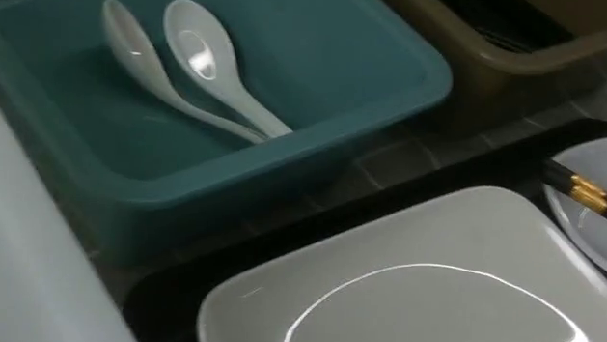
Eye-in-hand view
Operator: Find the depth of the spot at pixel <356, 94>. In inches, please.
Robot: 21.3
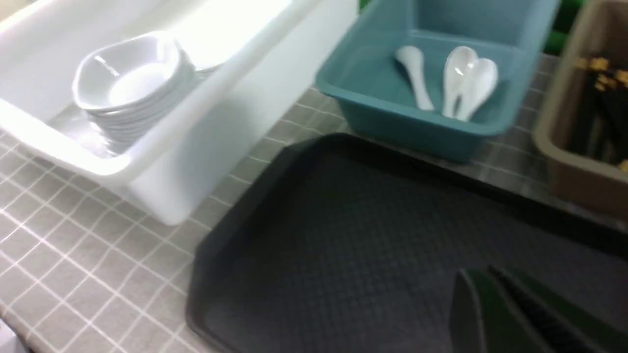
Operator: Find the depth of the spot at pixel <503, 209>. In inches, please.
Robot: 19.3
